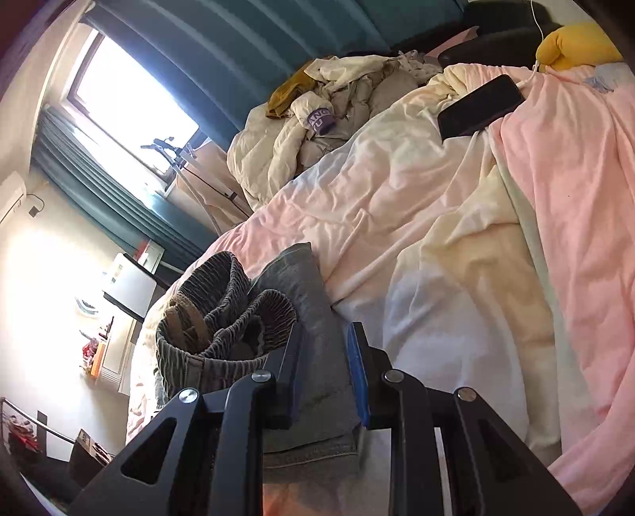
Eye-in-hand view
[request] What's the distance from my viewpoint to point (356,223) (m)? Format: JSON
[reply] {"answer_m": 0.285}
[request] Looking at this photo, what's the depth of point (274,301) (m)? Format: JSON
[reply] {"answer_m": 0.238}
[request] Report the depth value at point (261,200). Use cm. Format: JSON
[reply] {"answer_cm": 92.1}
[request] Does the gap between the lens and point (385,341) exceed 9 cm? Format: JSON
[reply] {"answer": true}
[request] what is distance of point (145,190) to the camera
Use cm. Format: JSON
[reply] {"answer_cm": 133.8}
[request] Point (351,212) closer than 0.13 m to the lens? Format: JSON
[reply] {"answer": false}
